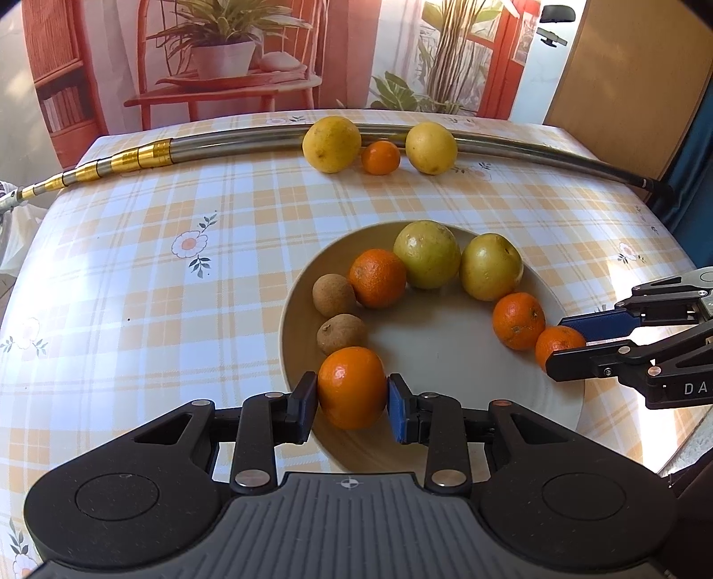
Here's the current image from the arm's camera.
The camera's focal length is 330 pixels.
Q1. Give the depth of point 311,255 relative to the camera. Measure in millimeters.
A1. 249 millimeters

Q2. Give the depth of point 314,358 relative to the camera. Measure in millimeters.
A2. 179 millimeters

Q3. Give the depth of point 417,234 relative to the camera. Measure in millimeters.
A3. 211 millimeters

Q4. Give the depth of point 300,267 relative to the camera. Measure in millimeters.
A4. 242 millimeters

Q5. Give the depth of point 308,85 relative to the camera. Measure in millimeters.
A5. 634 millimeters

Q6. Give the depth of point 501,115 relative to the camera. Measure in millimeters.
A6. 711 millimeters

